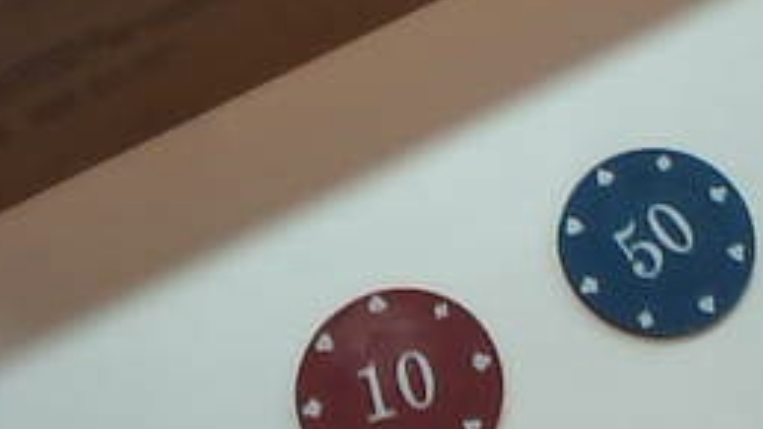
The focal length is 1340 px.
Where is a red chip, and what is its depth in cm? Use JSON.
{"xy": [400, 374], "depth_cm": 25.2}
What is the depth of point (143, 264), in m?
0.261
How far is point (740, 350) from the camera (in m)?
0.255
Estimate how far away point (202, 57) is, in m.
0.257
